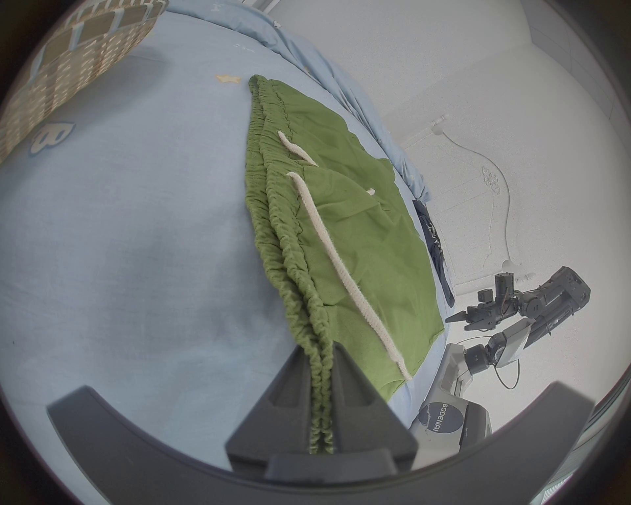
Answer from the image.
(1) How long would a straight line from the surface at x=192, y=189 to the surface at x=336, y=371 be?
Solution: Roughly 127 mm.
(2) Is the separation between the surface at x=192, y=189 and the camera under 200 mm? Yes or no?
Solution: Yes.
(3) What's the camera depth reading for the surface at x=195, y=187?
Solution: Roughly 91 mm.
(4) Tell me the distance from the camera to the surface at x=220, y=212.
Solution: Roughly 98 mm.
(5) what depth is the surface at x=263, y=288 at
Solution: Roughly 103 mm.
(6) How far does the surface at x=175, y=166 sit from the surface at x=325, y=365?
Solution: Roughly 144 mm.
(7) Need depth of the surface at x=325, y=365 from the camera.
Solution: Roughly 67 mm.
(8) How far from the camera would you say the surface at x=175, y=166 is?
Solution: Roughly 83 mm.
